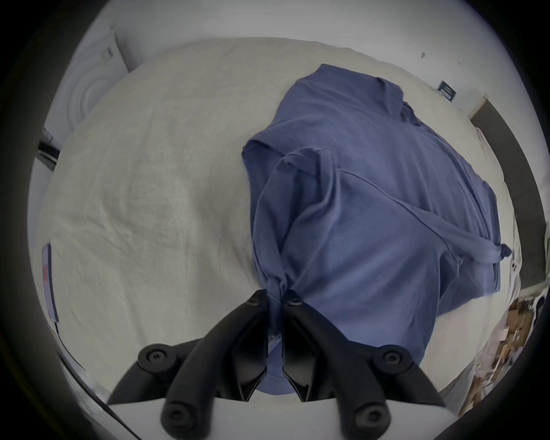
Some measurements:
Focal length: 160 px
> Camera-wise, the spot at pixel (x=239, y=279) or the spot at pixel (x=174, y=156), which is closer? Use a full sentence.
Of the spot at pixel (x=174, y=156) and the spot at pixel (x=239, y=279), the one nearer the lens is the spot at pixel (x=239, y=279).
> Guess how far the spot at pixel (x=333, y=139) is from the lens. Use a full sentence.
From where the picture was taken, the spot at pixel (x=333, y=139) is about 14.9 centimeters away.
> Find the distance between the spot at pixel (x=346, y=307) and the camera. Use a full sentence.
In camera coordinates, the spot at pixel (x=346, y=307) has a depth of 11.3 centimeters.
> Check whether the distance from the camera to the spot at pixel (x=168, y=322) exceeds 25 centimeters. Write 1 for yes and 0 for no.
0
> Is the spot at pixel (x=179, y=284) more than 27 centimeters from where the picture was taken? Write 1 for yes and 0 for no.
0
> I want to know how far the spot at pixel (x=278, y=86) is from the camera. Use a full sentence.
Seen from the camera, the spot at pixel (x=278, y=86) lies at a depth of 19.0 centimeters.
